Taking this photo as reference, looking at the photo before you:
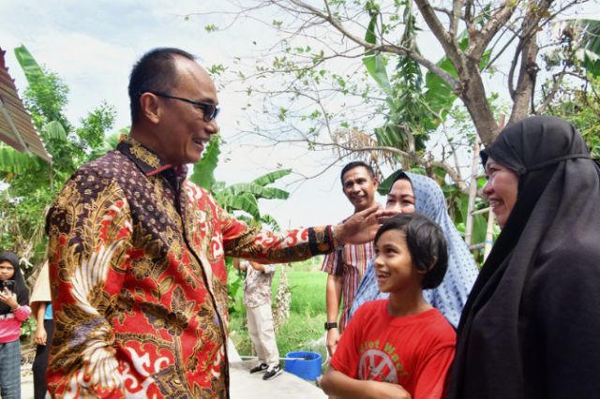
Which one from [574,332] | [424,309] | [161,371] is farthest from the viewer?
[424,309]

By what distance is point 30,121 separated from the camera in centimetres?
308

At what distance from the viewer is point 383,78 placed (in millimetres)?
10484

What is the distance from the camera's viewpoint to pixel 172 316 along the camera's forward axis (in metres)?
1.52

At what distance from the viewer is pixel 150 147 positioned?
1.71 m

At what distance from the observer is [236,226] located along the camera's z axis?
2.17 metres

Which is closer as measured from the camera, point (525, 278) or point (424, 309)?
point (525, 278)

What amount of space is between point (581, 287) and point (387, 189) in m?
9.13

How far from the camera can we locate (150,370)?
145cm

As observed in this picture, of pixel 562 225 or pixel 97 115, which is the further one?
pixel 97 115

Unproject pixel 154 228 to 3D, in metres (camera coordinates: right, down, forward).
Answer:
(-0.44, 0.09, 1.54)

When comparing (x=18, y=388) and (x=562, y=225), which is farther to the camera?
(x=18, y=388)

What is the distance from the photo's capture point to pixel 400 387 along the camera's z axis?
5.61 feet

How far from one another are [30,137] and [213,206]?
177cm

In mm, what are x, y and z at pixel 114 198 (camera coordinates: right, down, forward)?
(-531, -4, 1469)

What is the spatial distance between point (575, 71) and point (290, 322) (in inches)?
314

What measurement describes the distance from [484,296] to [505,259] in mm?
125

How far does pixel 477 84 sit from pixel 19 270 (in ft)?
20.1

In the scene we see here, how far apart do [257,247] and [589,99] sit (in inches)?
288

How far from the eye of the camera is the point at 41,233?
10.8m

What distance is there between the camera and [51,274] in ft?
4.47

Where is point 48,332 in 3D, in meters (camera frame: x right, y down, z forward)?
(-2.32, 1.23, 4.71)

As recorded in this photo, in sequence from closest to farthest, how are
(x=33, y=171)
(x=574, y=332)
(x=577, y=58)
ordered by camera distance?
(x=574, y=332)
(x=577, y=58)
(x=33, y=171)
